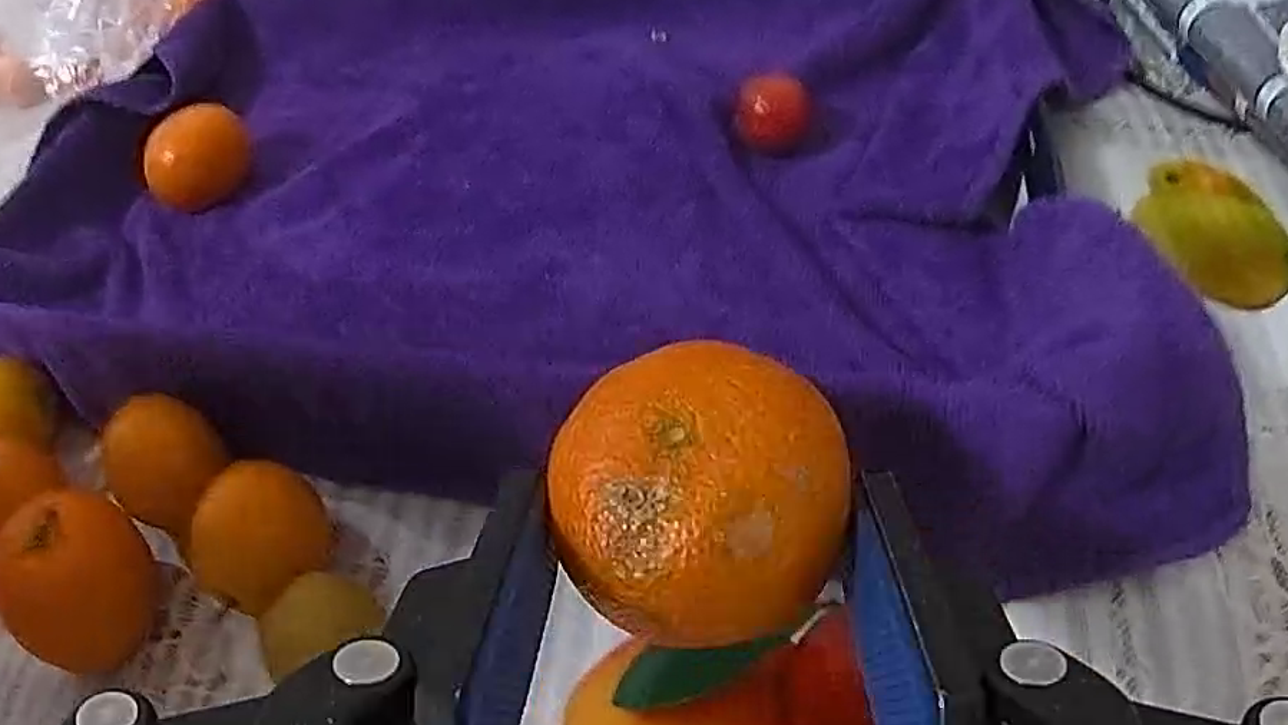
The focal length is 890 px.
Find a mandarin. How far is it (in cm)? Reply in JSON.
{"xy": [699, 489], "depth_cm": 10.2}
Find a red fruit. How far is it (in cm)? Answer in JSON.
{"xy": [827, 709], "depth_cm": 14.3}
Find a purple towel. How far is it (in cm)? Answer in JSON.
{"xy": [502, 185], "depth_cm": 25.8}
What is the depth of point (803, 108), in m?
0.244
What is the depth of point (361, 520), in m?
0.183
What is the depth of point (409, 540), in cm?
17.8
